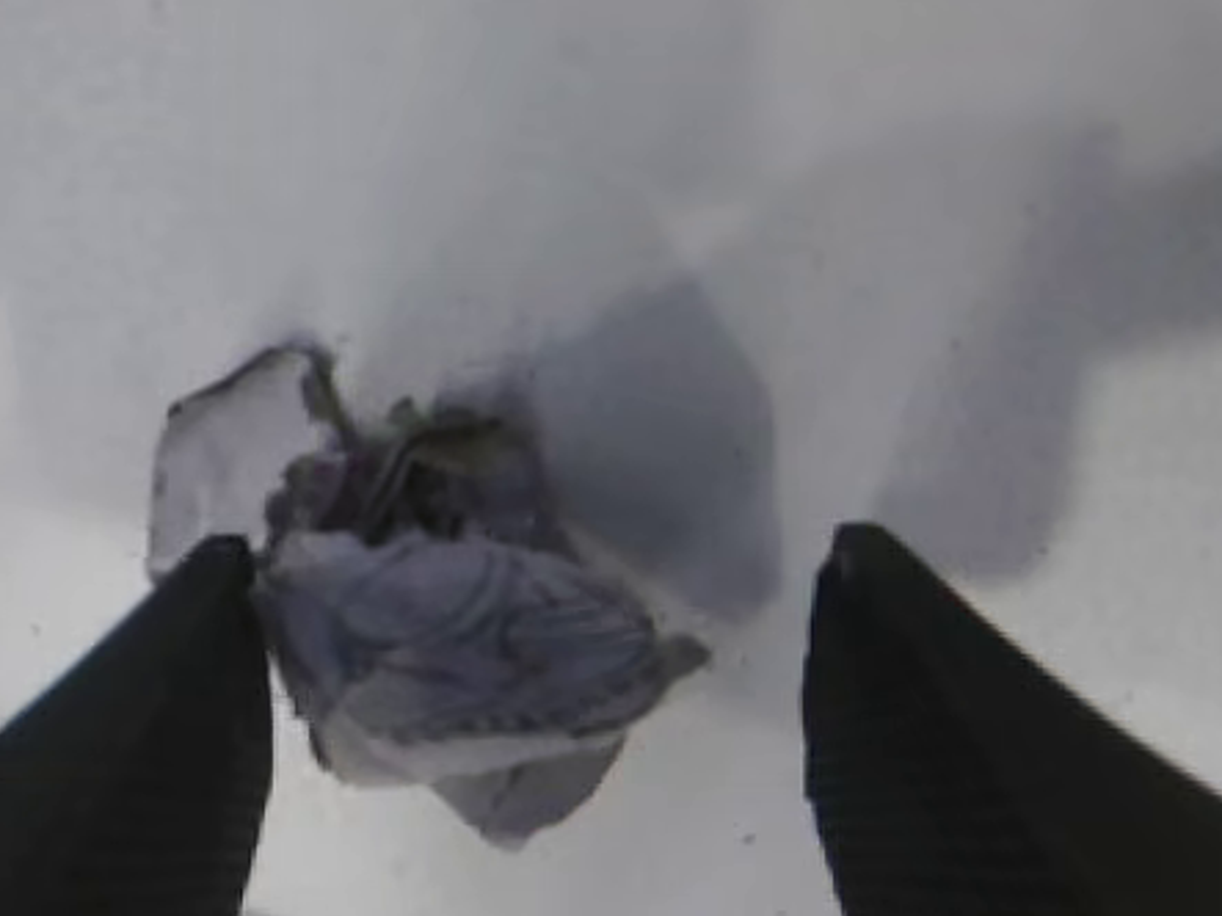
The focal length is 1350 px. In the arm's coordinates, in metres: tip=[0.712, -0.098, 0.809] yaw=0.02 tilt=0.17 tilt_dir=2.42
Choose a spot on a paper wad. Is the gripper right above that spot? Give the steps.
Paper wad: pixel (442, 624)
Where the gripper would land: (526, 568)
Offset right in the picture ≈ -0.005 m
Offset up in the picture ≈ 0.004 m
Picture right, in the arm's axes = (cos(yaw), sin(yaw)) = (cos(0.02), sin(0.02)) = (1.000, 0.020)
Picture up, in the arm's axes = (-sin(yaw), cos(yaw)) = (-0.020, 1.000)
Move = offset right * picture right + offset up * picture up = -0.005 * (1.000, 0.020) + 0.004 * (-0.020, 1.000) = (-0.005, 0.004) m
Goal = tip + move = (0.712, -0.098) + (-0.005, 0.004) = (0.707, -0.094) m
Distance to move = sqrt((-0.005)^2 + 0.004^2) = 0.006 m
Lined up (within 0.02 m)? 0.006 < 0.02, so yes
